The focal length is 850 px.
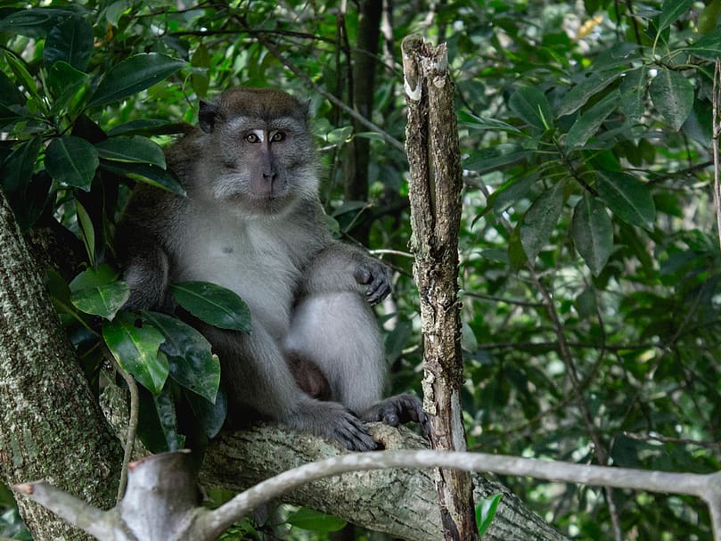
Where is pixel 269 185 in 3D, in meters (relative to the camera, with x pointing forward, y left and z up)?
(4.04, 0.43, 0.40)

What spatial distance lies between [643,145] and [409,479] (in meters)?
3.30

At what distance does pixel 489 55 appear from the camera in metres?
6.51

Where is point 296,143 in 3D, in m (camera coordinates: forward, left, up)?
(4.29, 0.32, 0.64)

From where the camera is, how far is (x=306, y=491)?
342 centimetres

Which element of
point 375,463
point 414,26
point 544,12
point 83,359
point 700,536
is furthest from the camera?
point 544,12

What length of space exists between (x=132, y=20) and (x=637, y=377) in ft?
14.4

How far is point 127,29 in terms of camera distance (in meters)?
4.91

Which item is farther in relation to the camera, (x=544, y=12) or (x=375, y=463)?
(x=544, y=12)

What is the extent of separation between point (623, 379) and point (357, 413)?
111 inches

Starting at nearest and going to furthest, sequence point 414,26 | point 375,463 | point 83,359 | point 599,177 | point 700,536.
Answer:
point 375,463 → point 83,359 → point 599,177 → point 700,536 → point 414,26

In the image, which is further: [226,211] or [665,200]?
[665,200]

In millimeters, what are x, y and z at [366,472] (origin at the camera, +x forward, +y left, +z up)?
(3286, -24, -781)

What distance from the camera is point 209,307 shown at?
10.7 feet

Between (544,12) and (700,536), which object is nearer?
(700,536)

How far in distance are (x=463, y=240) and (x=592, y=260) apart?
228 cm

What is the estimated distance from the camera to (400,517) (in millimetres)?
3233

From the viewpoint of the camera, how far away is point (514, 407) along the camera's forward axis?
7939mm

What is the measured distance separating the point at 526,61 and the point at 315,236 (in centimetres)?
188

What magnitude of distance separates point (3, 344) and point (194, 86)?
2.67 m

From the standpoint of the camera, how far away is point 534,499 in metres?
8.94

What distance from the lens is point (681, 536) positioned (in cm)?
576

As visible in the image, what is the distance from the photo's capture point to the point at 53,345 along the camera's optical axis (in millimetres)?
2596
